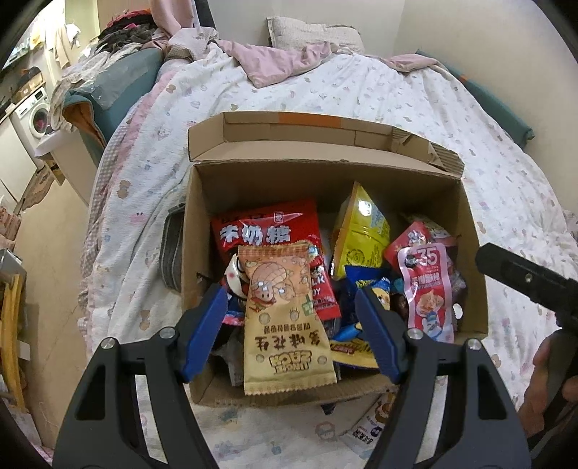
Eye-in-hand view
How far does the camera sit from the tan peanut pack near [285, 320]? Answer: Somewhere near 139 millimeters.
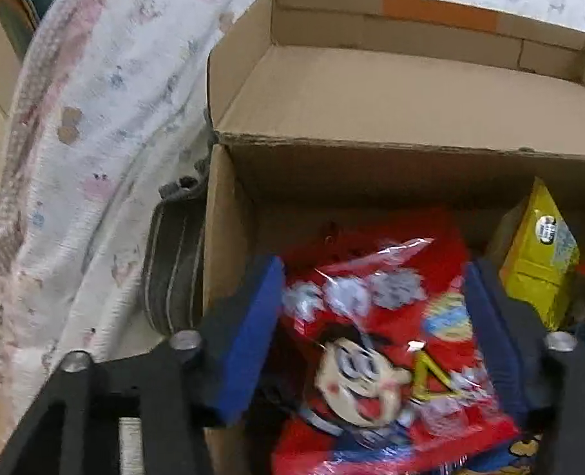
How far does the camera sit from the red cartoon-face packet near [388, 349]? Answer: Somewhere near 157 millimeters.
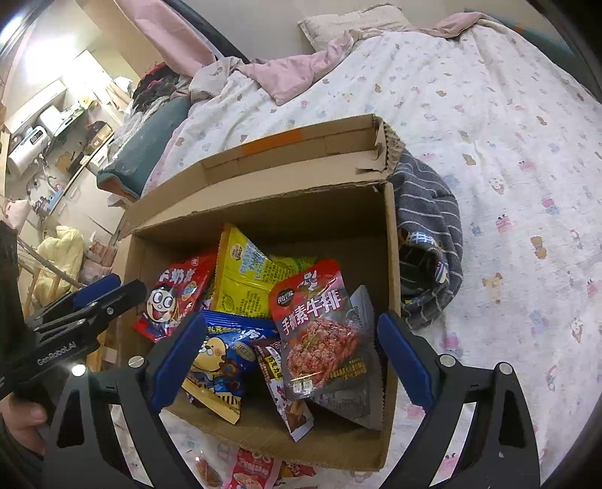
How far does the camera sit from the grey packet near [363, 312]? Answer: Somewhere near 159 millimeters.
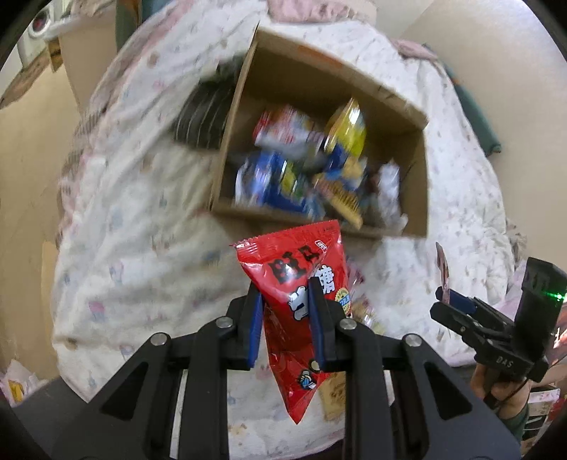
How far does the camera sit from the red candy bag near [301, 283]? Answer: Somewhere near 109 millimeters.
